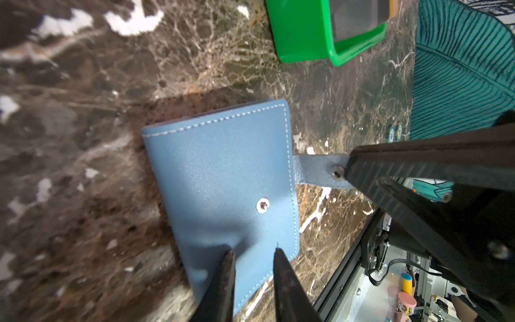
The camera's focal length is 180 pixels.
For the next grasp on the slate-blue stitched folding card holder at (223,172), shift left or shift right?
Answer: left
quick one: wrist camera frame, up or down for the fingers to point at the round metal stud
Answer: up
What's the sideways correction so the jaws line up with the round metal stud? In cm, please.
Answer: right: 0.7
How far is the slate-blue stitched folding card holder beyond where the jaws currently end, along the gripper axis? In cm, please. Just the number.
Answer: 1.0
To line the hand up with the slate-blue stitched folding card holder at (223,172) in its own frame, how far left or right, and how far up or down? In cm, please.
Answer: left: 1.2 / up: 4.4
